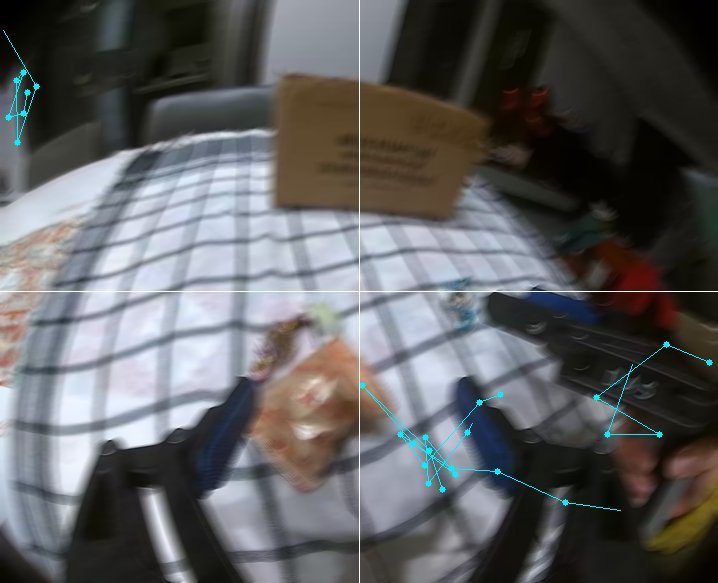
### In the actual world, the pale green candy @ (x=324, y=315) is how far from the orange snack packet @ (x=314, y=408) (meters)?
Somewhere around 0.084 meters.

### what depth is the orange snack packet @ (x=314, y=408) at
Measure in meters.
About 0.132 meters from the camera.

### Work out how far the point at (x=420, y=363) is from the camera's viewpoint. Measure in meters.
Around 0.201 meters.

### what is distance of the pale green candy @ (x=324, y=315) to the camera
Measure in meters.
About 0.203 meters from the camera.

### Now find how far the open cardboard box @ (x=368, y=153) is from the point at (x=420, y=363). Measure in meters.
They're about 0.214 meters apart.

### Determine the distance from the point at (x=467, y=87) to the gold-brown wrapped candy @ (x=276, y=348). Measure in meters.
Straight line: 2.738 meters.

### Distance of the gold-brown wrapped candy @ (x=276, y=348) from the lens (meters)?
Around 0.173 meters.

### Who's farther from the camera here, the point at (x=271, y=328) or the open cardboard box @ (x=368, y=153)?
The open cardboard box @ (x=368, y=153) sits farther back.

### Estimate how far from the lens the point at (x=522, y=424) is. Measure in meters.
0.177 meters or so.

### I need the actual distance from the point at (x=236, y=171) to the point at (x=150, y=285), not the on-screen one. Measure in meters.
The distance is about 0.241 meters.

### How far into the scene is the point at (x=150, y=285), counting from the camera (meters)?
It's about 0.198 meters away.

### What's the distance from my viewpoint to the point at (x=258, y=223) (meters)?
It's about 0.275 meters away.

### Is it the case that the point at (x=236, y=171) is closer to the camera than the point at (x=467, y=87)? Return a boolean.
true

